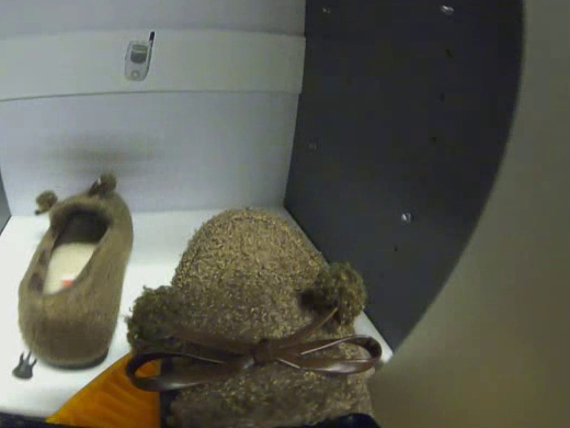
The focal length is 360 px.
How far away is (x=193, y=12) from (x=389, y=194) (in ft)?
0.860

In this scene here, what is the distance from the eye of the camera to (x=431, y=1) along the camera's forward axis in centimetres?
17.5

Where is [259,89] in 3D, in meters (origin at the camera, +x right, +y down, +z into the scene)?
(-0.022, -0.149, 0.358)

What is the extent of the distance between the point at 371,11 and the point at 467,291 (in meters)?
0.234

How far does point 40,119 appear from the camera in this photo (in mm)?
286

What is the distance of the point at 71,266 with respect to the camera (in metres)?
0.236

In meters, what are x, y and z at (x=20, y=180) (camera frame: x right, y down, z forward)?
(-0.285, -0.038, 0.313)

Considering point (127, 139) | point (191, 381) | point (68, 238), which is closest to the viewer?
point (191, 381)

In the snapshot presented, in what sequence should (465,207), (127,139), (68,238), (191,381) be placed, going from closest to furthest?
(191,381)
(465,207)
(68,238)
(127,139)

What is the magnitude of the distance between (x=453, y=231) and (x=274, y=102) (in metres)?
0.253

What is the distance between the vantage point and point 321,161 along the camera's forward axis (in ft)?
1.162

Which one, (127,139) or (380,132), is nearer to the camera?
(380,132)

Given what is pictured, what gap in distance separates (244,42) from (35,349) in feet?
1.171

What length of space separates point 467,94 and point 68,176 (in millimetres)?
375

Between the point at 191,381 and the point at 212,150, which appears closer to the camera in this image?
the point at 191,381

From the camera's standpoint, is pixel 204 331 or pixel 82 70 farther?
pixel 82 70

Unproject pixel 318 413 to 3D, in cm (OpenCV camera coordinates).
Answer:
(1.4, 6.4, 8.7)

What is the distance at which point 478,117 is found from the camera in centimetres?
17.1

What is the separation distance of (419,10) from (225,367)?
0.245 m

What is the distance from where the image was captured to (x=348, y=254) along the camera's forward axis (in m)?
0.319

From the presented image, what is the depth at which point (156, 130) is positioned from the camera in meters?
0.343

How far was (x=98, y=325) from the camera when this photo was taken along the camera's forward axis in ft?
0.627

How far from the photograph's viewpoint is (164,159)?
365mm
